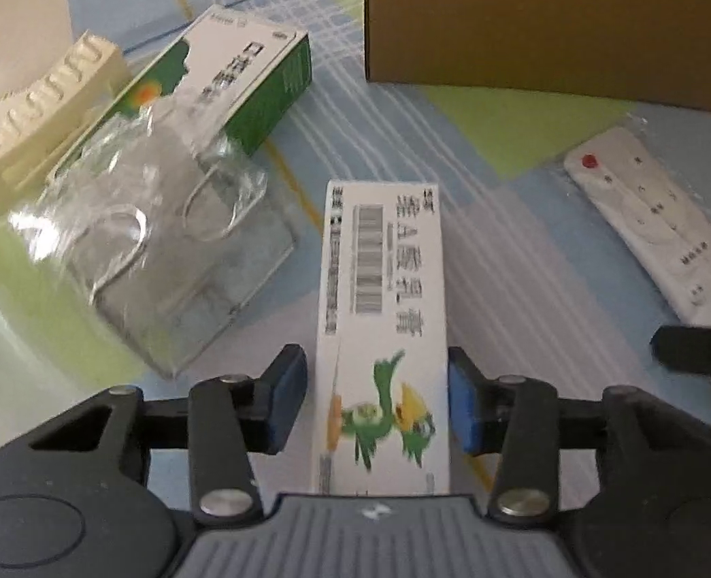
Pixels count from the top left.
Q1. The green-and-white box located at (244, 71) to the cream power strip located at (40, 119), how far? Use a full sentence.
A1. The estimated distance from the cream power strip located at (40, 119) to the green-and-white box located at (244, 71) is 3.4 inches.

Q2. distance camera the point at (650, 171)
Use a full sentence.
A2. The distance between the lens and the point at (650, 171) is 7.8 inches.

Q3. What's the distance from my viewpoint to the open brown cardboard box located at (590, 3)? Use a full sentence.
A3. The z-distance from the camera to the open brown cardboard box located at (590, 3) is 6.8 inches.

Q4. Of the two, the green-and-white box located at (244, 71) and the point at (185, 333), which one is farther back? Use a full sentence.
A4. Given the green-and-white box located at (244, 71) and the point at (185, 333), the farther one from the lens is the green-and-white box located at (244, 71).

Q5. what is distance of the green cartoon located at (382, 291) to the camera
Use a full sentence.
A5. The camera is separated from the green cartoon located at (382, 291) by 5.9 inches.

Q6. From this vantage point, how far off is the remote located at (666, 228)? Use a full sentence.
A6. The remote located at (666, 228) is at a depth of 7.4 inches.

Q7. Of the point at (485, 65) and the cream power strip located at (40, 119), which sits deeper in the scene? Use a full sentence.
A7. When the point at (485, 65) and the cream power strip located at (40, 119) are compared by camera distance, the farther is the point at (485, 65).

